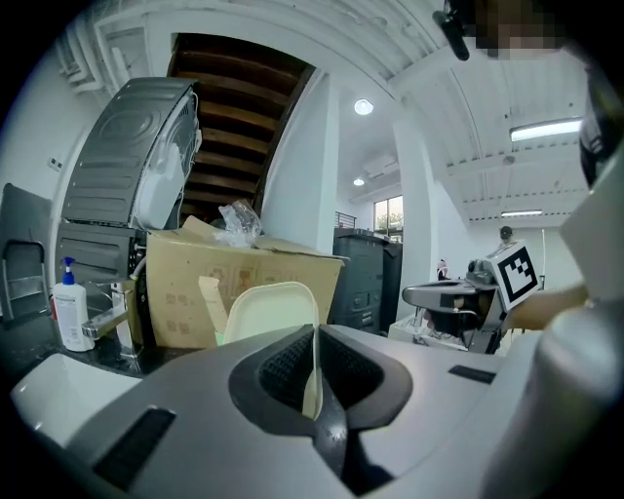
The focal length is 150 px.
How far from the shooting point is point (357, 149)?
157.97 inches

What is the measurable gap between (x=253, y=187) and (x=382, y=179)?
17.699ft

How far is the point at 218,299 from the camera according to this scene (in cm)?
21.7

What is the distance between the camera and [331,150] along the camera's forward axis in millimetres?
743

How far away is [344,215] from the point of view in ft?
20.444

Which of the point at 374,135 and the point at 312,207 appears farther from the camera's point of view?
the point at 374,135

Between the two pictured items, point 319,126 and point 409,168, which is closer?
point 319,126

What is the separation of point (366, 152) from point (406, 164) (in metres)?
3.894

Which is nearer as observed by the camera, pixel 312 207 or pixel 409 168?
pixel 312 207

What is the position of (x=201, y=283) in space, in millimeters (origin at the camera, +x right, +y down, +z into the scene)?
(-193, 55, 213)

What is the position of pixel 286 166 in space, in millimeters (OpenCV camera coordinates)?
(-276, -832, 1315)

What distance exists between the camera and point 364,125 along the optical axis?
3069mm

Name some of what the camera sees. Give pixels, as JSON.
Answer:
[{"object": "soap dish", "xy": [274, 311]}]

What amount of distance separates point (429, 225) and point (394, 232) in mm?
5463

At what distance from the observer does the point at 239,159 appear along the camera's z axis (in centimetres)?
146.2

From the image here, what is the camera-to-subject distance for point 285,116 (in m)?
1.149

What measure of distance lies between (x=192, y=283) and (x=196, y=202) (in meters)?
2.093

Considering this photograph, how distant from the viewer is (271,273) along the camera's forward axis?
0.343 metres
